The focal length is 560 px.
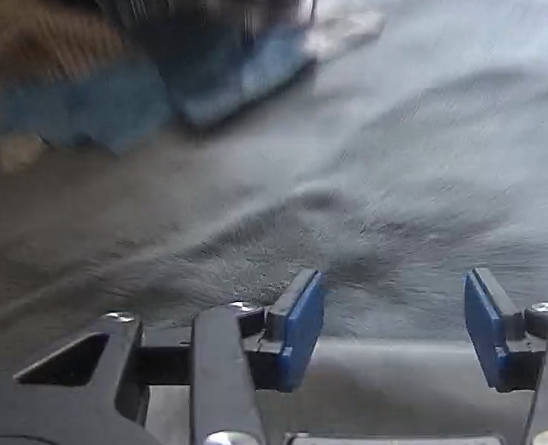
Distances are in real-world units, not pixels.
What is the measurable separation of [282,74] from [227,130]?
78 millimetres

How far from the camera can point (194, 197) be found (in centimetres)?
40.7

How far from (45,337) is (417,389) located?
246mm

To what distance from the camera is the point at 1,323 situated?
370 millimetres

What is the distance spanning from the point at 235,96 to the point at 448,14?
0.224m

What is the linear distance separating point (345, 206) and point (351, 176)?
0.101 feet

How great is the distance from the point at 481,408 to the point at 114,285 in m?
0.245

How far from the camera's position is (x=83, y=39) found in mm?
604

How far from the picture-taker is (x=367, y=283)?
11.53 inches

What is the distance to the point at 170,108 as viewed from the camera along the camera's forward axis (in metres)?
0.535

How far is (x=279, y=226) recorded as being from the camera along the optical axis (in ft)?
1.141

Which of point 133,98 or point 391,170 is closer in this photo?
point 391,170

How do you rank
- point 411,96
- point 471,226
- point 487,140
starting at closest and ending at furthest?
point 471,226 → point 487,140 → point 411,96

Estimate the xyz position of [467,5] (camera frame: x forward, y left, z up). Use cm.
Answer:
(51.4, -19.0, 21.7)

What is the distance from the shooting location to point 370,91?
44.4 centimetres

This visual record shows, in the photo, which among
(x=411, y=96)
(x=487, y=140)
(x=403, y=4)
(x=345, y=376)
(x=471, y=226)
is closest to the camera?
(x=345, y=376)

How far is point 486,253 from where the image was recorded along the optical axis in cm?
28.3

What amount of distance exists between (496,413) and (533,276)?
98mm

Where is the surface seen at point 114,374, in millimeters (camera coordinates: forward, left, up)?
(78, 24, -22)

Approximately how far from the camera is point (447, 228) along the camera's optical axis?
306mm

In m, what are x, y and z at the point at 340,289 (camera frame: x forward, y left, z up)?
(0.296, -0.034, -0.035)

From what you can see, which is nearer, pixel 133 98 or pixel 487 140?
pixel 487 140
